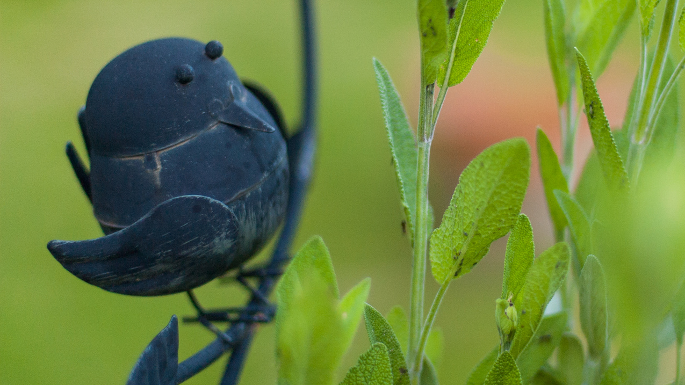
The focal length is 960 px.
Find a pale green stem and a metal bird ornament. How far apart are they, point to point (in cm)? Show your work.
Pale green stem: pixel (429, 324), depth ≈ 23.3 cm
Metal bird ornament: pixel (174, 171), depth ≈ 25.4 cm
Gap in the image plane ≈ 7.7 cm
Depth gap = 25.4 - 23.3 = 2.1 cm
Distance = √(gap in the image plane² + depth gap²) = √(7.7² + 2.1²) = 8.0 cm
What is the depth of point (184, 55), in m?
0.266
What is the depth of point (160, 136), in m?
0.254
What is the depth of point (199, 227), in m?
0.242
